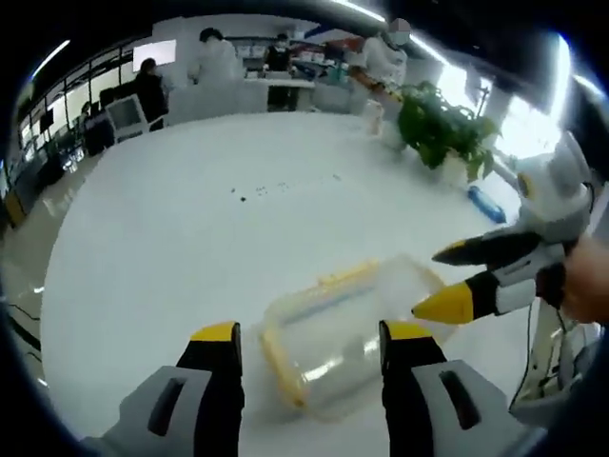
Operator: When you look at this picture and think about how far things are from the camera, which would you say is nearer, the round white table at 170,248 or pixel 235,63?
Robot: the round white table at 170,248
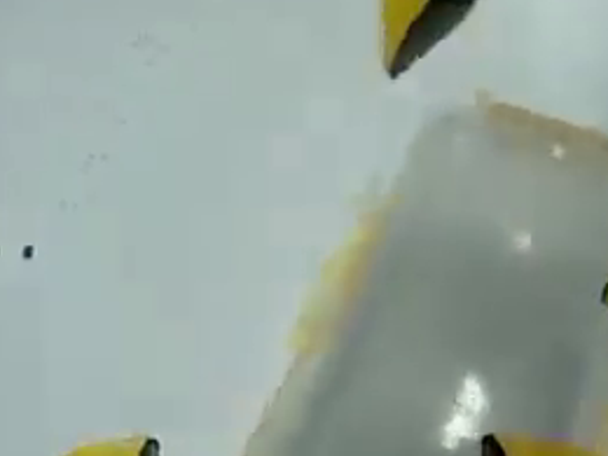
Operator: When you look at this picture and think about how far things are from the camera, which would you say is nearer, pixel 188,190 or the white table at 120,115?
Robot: pixel 188,190
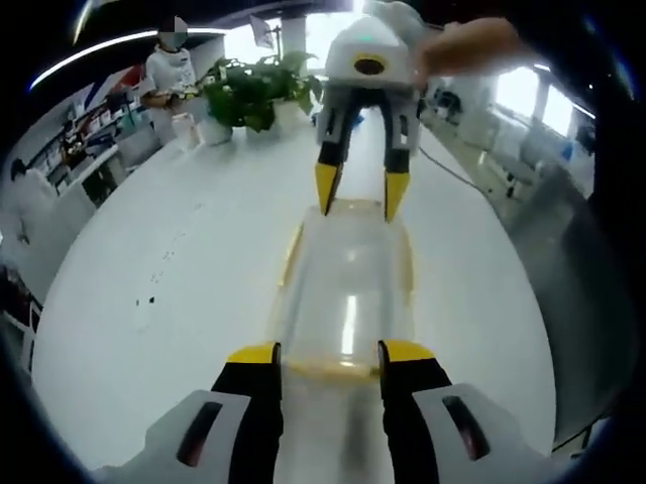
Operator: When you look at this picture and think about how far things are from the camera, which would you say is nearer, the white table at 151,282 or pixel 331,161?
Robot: pixel 331,161
